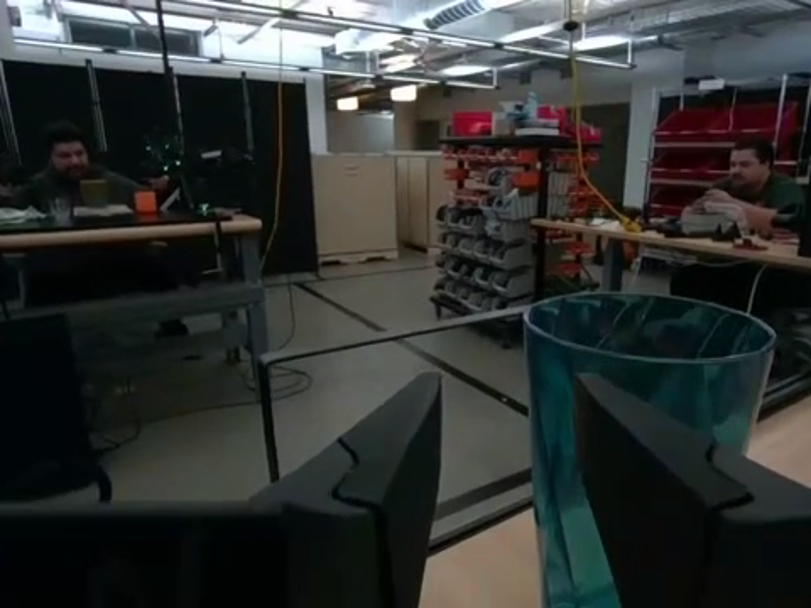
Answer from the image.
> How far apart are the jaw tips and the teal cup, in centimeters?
8.2 centimeters
